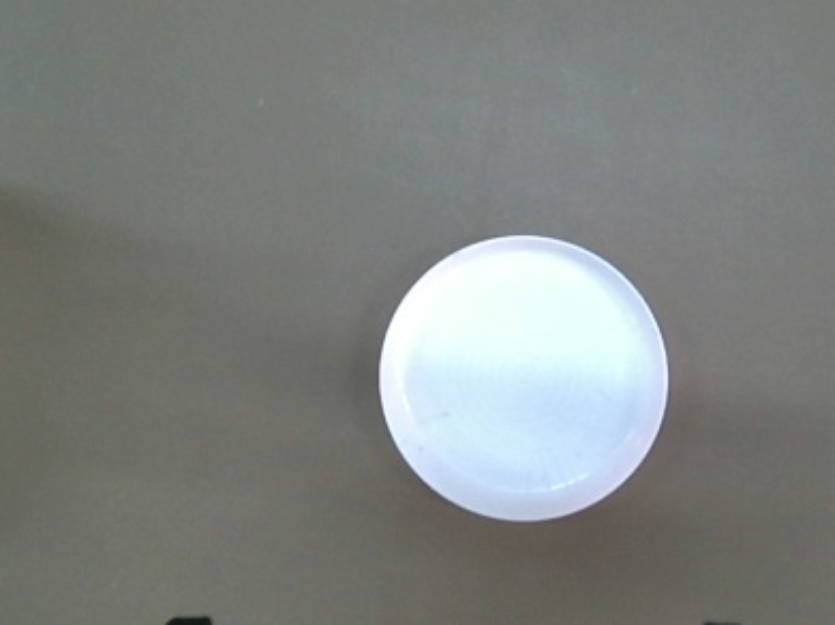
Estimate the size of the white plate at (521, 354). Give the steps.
Real span ≈ 18.7 cm
Edge pixels: (396, 442), (650, 315)
Span in pixels = √((650 − 396)² + (442 − 315)²) = 284 px
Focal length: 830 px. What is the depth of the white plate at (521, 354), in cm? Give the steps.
Depth = focal length × real span ÷ span in pixels = 830 × 18.7 ÷ 284 = 54.7 cm
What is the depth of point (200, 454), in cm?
56.9
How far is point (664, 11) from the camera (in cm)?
52.6
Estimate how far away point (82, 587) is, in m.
0.58
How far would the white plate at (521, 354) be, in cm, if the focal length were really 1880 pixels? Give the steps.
Depth = focal length × real span ÷ span in pixels = 1880 × 18.7 ÷ 284 = 123.8 cm
